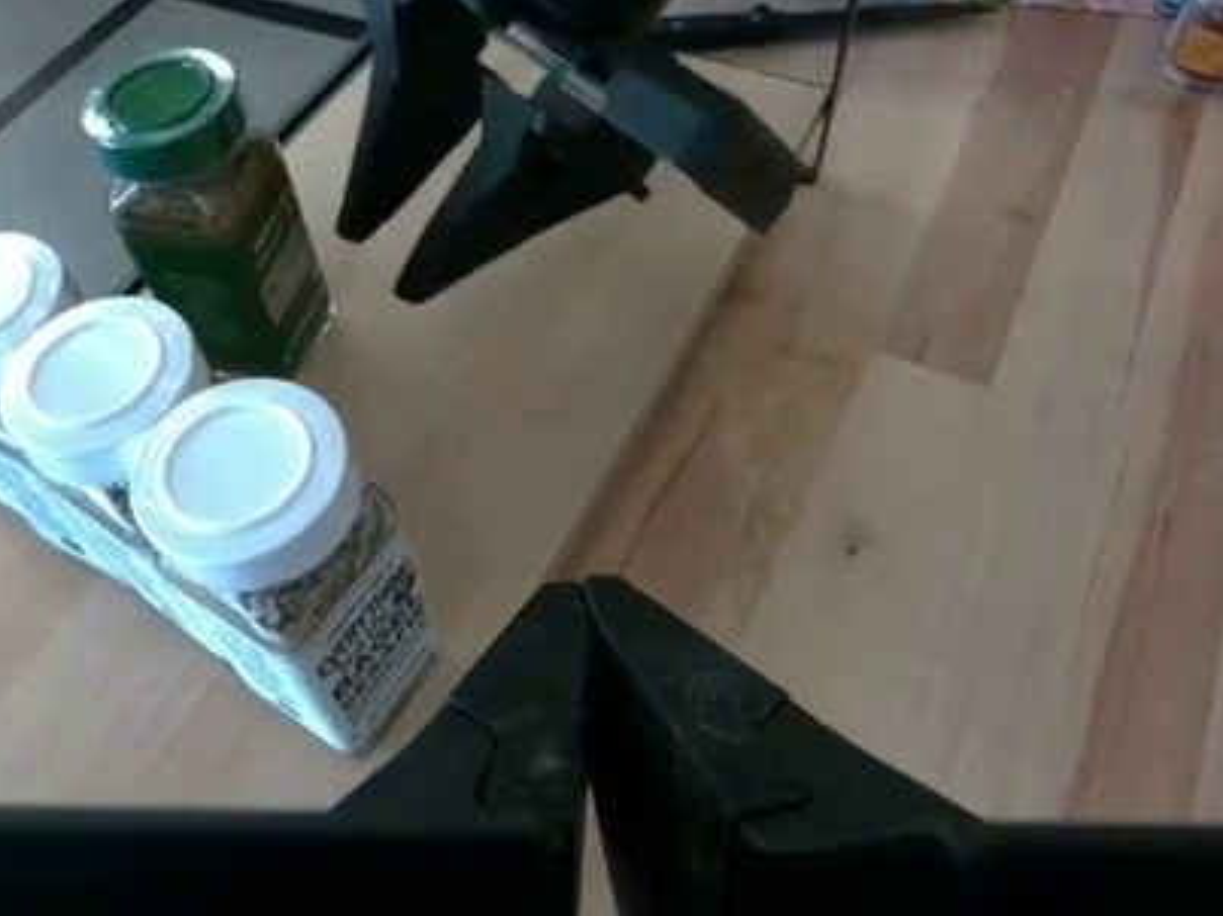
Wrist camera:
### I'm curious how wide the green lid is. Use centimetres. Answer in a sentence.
My estimate is 4.2 cm.

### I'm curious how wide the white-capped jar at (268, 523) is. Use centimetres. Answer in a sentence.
My estimate is 4.0 cm.

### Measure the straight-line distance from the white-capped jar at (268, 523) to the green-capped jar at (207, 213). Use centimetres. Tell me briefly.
roughly 13.1 cm

